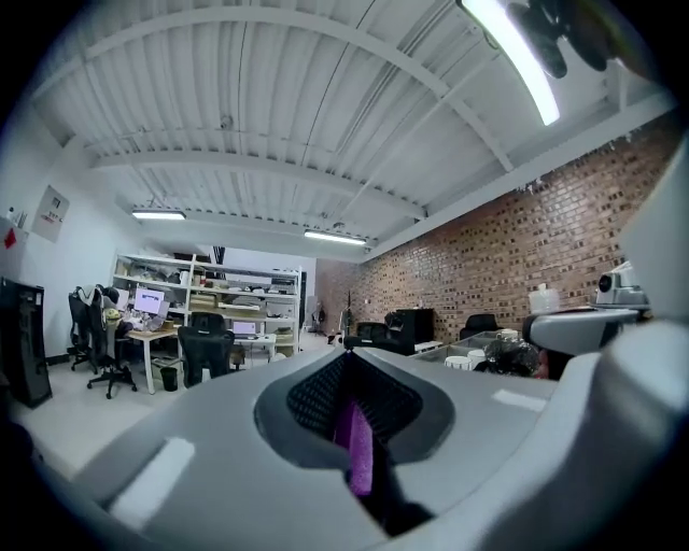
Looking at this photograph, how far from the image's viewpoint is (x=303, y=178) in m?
2.240

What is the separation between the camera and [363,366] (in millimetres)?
93

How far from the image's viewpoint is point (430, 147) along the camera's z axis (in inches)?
68.68

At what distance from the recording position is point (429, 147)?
174.5cm

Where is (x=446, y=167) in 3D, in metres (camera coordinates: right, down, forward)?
(1.488, -1.504, 1.988)

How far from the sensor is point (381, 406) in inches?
2.91

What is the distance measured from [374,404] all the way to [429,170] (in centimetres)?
284.9

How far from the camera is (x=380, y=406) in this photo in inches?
2.94

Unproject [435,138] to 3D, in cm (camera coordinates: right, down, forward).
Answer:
(112.3, -164.5, 158.6)

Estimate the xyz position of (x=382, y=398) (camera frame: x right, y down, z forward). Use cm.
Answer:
(1.9, 7.3, 7.3)

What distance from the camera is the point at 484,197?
77.10 inches

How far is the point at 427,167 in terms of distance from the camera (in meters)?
2.065

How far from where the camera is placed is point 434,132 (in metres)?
1.514
